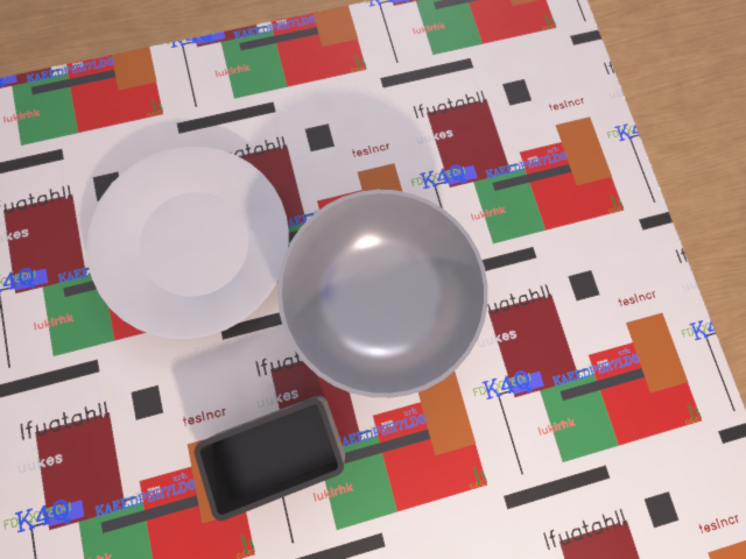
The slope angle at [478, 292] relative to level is 76 degrees.
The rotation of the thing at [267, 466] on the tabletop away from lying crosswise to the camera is 20 degrees.
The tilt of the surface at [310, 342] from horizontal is 64 degrees.
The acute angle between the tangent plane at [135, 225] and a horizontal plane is 28 degrees.
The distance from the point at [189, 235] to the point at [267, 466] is 18.7 centimeters.
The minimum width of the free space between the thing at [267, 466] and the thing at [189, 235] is 6.9 centimeters.
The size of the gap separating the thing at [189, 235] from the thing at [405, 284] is 1.8 centimeters.
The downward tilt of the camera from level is 80 degrees.
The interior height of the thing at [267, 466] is 3.3 centimeters.
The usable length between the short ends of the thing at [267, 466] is 8.4 centimeters.
